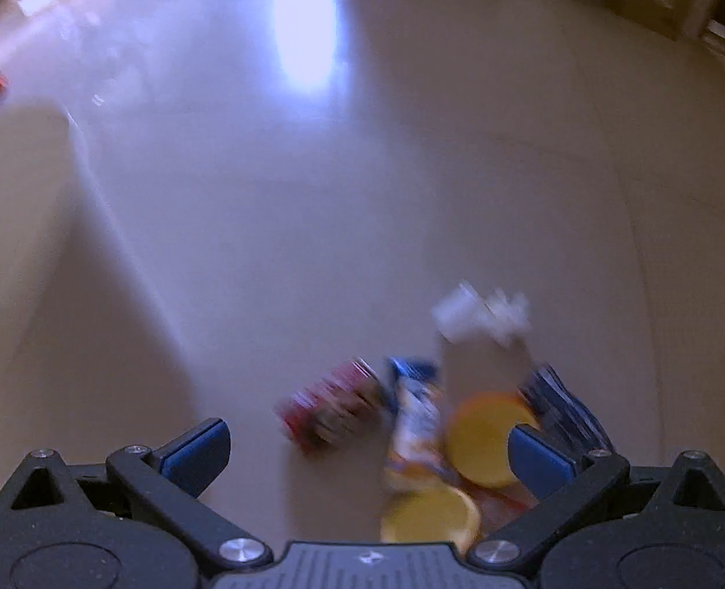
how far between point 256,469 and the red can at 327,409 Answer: approximately 8.8cm
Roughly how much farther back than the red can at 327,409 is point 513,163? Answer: approximately 19.8cm
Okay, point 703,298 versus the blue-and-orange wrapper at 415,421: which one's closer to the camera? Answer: the blue-and-orange wrapper at 415,421
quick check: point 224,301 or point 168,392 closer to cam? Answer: point 168,392
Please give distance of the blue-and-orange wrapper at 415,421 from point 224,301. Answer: approximately 23.1cm
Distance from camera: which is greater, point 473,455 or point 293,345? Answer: point 293,345
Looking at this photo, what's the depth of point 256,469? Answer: approximately 34.3cm
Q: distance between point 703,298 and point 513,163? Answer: approximately 31.7cm
